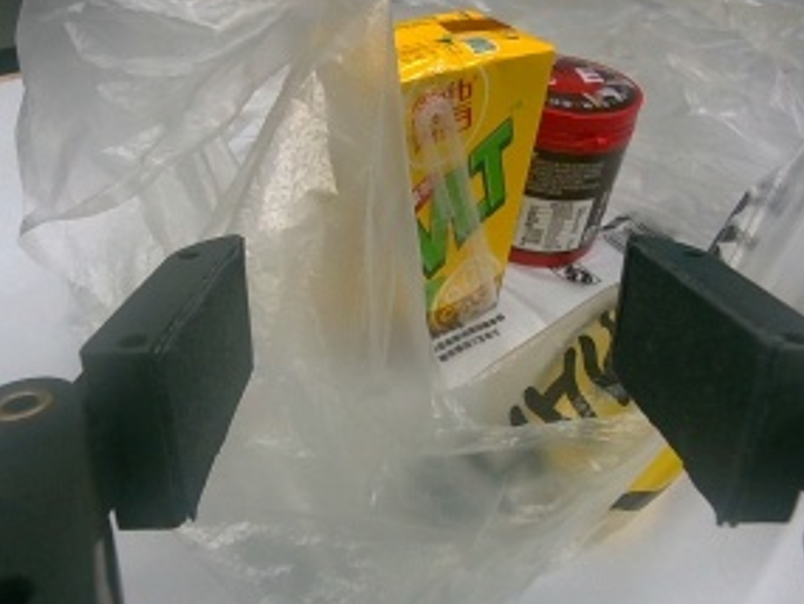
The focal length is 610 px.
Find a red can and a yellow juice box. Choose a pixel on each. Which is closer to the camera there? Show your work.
Red can: pixel (596, 97), depth ~ 24.0 cm
Yellow juice box: pixel (475, 66), depth ~ 17.3 cm
Comparison: 17.3 < 24.0
Closer to the camera: yellow juice box
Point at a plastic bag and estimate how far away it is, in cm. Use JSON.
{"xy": [325, 515], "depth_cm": 16.6}
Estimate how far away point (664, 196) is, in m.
0.310
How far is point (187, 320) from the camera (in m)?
0.079
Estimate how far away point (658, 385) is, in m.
0.095
